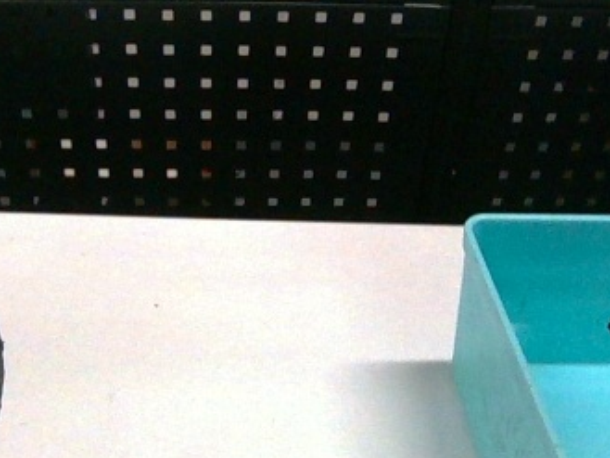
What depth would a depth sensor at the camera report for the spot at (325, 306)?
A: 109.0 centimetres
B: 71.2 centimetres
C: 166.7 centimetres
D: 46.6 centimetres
D: 46.6 centimetres
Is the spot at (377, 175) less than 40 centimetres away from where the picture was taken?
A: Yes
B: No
B: No
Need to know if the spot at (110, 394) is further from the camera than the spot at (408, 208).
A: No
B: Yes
A: No
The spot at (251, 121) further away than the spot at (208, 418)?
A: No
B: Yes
B: Yes
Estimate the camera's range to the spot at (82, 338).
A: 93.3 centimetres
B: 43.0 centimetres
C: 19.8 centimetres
B: 43.0 centimetres
